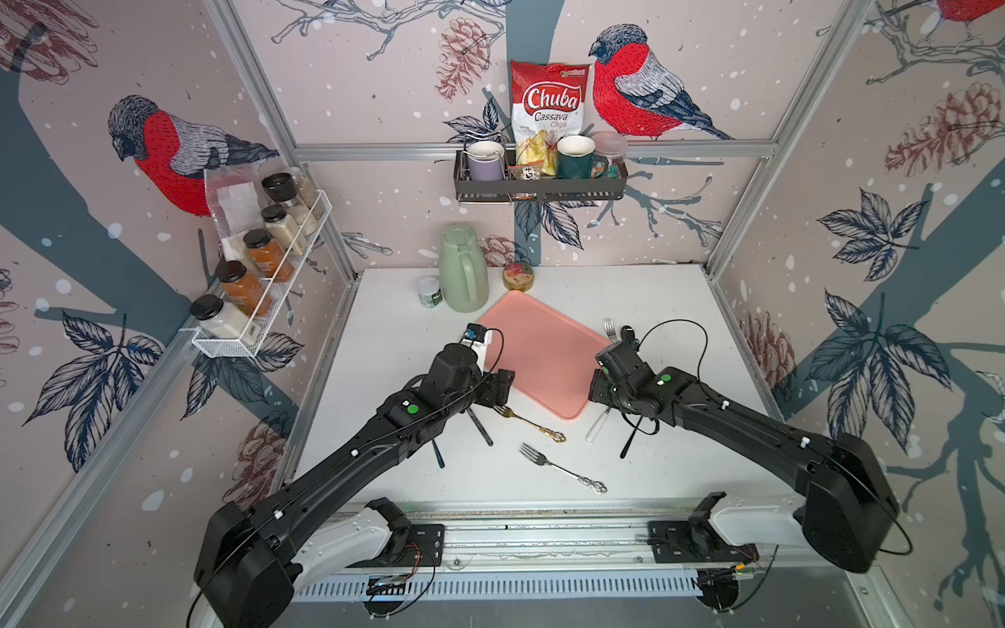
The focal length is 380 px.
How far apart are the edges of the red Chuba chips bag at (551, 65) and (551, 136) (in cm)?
13.8
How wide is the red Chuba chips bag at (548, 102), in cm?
17.1
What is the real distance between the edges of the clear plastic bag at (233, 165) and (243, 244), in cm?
14.7
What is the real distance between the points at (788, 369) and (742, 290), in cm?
27.4
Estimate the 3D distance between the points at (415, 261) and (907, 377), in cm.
118.9
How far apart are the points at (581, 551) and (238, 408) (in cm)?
74.6
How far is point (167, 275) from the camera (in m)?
0.62
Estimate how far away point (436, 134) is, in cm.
95.1
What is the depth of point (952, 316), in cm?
63.9
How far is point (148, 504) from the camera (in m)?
0.59
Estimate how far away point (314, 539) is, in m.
0.52
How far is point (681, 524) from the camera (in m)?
0.76
